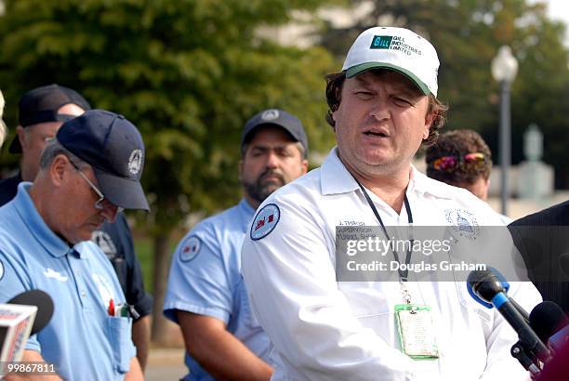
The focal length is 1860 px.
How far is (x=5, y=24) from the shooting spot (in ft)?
96.1

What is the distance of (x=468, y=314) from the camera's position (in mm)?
6523

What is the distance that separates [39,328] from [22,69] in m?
23.7

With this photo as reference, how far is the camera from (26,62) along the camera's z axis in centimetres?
2780

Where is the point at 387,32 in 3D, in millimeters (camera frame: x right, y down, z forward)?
(371, -569, 6719)

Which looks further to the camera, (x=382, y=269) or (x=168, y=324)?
(x=168, y=324)

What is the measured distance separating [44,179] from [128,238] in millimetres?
2789

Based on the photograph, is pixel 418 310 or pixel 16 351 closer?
pixel 16 351

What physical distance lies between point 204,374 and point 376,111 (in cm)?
434

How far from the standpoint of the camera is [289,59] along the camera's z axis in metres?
30.2

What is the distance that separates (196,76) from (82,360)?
2039 cm

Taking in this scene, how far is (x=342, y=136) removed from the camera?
6871mm

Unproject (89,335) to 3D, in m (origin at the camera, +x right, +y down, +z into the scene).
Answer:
(-0.82, 0.61, 7.83)

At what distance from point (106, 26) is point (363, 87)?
21.4 meters

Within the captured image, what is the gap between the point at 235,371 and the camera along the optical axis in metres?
10.0

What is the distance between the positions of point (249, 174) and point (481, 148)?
146 cm

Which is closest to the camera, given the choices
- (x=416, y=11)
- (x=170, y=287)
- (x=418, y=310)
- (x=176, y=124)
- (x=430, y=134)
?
(x=418, y=310)

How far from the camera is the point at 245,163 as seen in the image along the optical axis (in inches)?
460

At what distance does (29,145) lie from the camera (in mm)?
11023

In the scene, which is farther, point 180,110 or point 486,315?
point 180,110

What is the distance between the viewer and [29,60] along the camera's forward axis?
2789 cm

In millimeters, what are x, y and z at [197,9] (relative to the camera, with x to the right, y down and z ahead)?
(-1279, -2660, 27375)

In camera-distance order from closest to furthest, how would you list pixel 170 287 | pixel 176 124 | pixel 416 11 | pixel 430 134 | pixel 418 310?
pixel 418 310
pixel 430 134
pixel 170 287
pixel 176 124
pixel 416 11
